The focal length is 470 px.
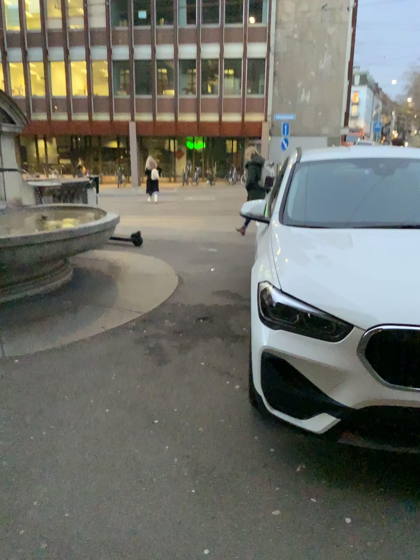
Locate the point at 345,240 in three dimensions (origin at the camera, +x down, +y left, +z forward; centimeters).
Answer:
(-19, -78, 267)

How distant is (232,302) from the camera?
477 cm

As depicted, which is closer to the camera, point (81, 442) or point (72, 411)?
point (81, 442)

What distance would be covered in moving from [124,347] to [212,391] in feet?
3.19

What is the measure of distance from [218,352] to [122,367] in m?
0.74

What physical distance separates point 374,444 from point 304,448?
1.44ft

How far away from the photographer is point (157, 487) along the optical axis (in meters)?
2.12

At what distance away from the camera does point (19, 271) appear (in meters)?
4.38

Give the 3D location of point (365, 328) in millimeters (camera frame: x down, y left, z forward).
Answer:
(233, -671, 2002)

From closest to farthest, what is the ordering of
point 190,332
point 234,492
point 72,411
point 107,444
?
point 234,492
point 107,444
point 72,411
point 190,332

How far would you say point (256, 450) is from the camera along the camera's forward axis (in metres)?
2.38

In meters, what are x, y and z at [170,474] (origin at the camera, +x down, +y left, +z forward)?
(0.95, 0.18, 2.20)

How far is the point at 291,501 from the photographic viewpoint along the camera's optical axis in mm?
2041

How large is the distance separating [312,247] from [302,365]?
0.77m

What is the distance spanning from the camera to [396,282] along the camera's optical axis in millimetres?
2150

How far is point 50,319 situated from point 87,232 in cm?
103

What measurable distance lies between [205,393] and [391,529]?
135 cm

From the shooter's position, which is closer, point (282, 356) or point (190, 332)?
point (282, 356)

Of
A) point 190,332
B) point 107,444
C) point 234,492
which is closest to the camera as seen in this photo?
point 234,492

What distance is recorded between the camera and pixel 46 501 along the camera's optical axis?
79.6 inches

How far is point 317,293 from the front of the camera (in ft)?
7.11

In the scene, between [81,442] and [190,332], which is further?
[190,332]

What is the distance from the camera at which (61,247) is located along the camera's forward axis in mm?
4539
